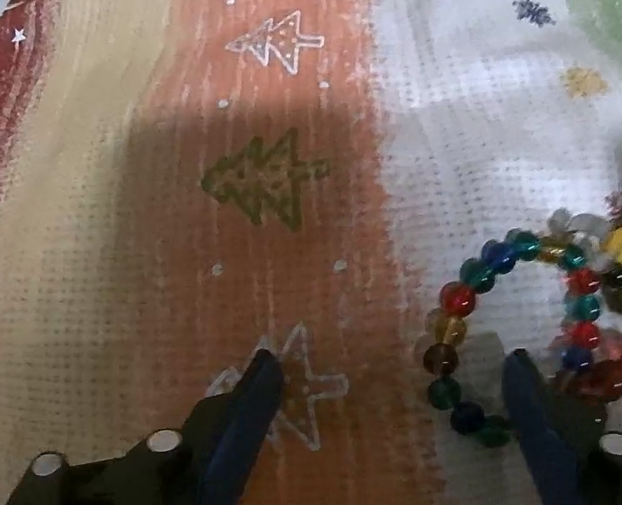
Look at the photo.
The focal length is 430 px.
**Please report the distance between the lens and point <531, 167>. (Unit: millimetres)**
Its depth is about 136 millimetres.

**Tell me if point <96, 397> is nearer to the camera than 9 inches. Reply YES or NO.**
YES

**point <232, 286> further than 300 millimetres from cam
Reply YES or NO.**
NO

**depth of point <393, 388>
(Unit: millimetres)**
I'd estimate 116 millimetres.

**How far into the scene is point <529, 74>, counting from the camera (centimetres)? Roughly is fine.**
15 centimetres or so.

